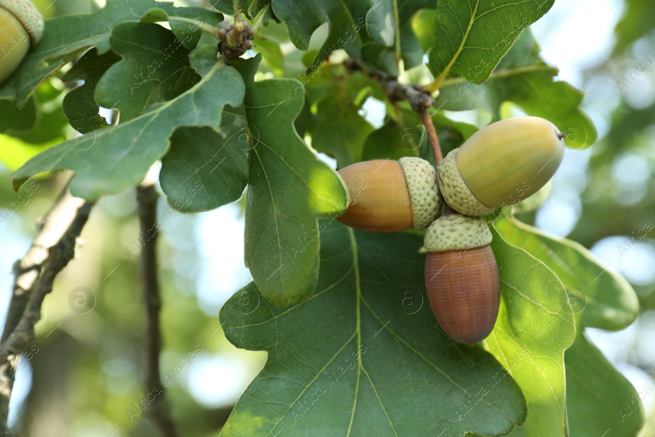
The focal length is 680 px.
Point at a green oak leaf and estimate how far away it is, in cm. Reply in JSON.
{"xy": [283, 189], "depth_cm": 14.4}
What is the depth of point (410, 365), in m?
0.166
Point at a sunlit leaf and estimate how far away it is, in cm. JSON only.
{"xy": [141, 134], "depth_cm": 13.3}
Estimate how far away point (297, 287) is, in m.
0.136
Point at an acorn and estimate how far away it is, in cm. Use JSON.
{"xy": [462, 277], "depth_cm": 15.1}
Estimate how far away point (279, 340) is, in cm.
16.7
